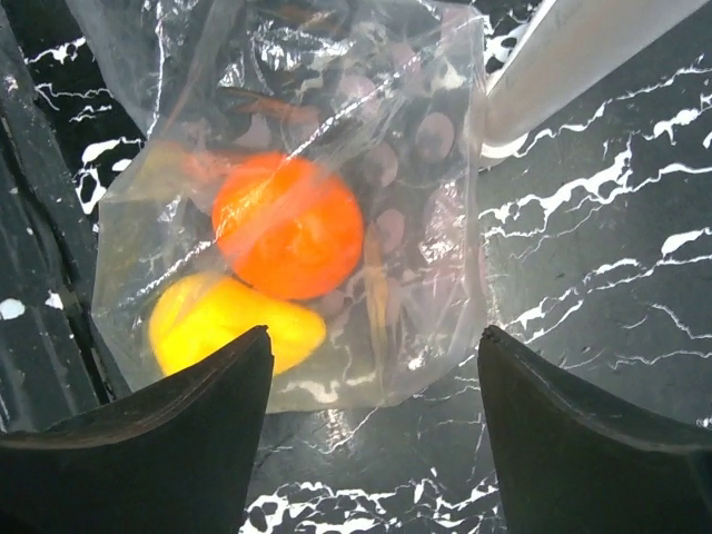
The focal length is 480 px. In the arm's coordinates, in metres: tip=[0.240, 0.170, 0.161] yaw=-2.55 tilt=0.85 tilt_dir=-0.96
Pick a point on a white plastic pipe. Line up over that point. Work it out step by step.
White plastic pipe: at (584, 36)
Where the gripper would land: (381, 295)
Offset right in the image: about 0.053 m
Offset up in the image: about 0.077 m
Image right, in the arm's axes = (cos(yaw), sin(yaw)) = (cos(-2.55), sin(-2.55)) = (-0.830, -0.558)
Image up, in the arm's axes = (-sin(yaw), cos(yaw)) = (0.558, -0.830)
Move = offset right * image right + offset up * image up = 0.053 * (-0.830, -0.558) + 0.077 * (0.558, -0.830) = (-0.001, -0.093) m
Target = tip + move = (0.240, 0.170) + (-0.001, -0.093) = (0.239, 0.077) m
Distance to move = sqrt((-0.001)^2 + (-0.093)^2) = 0.093 m
Lined up before moving (within 0.02 m)? 0.093 >= 0.02, so no
